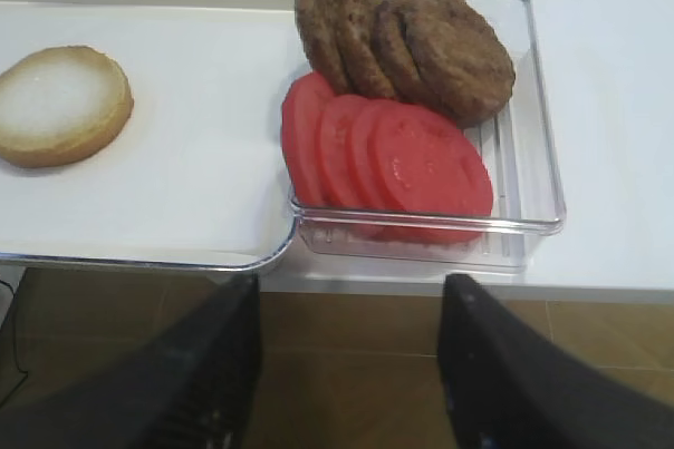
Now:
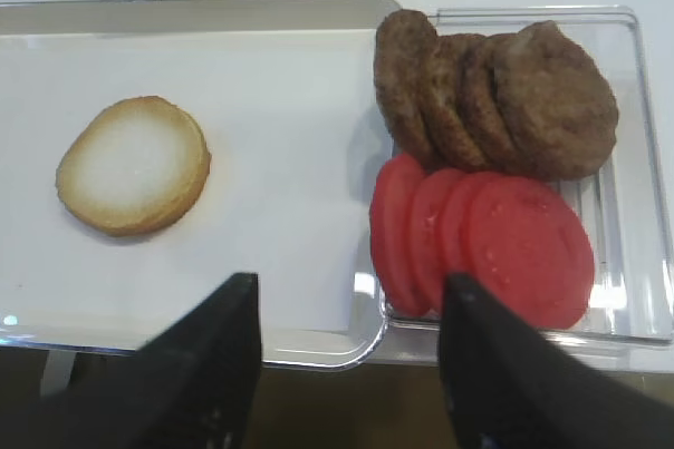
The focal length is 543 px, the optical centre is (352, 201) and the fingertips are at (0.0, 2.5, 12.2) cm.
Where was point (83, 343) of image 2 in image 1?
out of view
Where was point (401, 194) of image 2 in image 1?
[312, 105]
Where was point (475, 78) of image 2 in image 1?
[388, 18]
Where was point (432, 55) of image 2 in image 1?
out of view
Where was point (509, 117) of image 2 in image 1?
[416, 51]
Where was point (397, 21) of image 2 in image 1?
out of view
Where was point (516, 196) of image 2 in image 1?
[422, 123]
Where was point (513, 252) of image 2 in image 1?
[417, 166]
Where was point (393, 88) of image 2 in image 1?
[311, 12]
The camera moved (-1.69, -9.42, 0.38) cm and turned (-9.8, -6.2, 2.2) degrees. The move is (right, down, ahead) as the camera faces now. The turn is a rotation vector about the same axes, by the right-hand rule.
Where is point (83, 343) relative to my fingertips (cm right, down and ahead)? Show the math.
In image 1: out of view, so can't triangulate
Depth by eye ≈ 29.9 cm
Right of the camera ≈ -14.7 cm
Down from the camera ≈ 7.7 cm
Offset = (right, down, depth) − fingertips = (-14.7, 7.7, 29.9) − (0.0, 2.5, 12.2) = (-14.7, 5.2, 17.7) cm
Between the fingers? no
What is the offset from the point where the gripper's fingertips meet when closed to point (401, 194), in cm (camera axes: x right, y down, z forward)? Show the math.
In image 1: (312, 105)
Lens distortion: small
With the camera's turn undone = (312, 105) rotated by (9.8, 6.2, -2.2) degrees = (365, 6)
Parallax in y = 6 − 194 = -188 px
Pixels from centre = 6 − 201 = -195 px
Depth = (focal length × move down − pixels from centre × move ahead) / parallax = (543 × (-9.42) − (-195) × 0.38) / (-188) = (-5115.06 − (-74.1)) / (-188) = -5040.96 / (-188) = 26.8 cm
Right of the camera = (x − centre x) × depth / focal length = (401 − 352) × 26.8 / 543 = 2.4 cm
Down from the camera = (y − centre y) × depth / focal length = (194 − 201) × 26.8 / 543 = -0.3 cm
Offset = (right, down, depth) − fingertips = (2.4, -0.3, 26.8) − (0.0, 2.5, 12.2) = (2.4, -2.8, 14.6) cm
Between the fingers? no
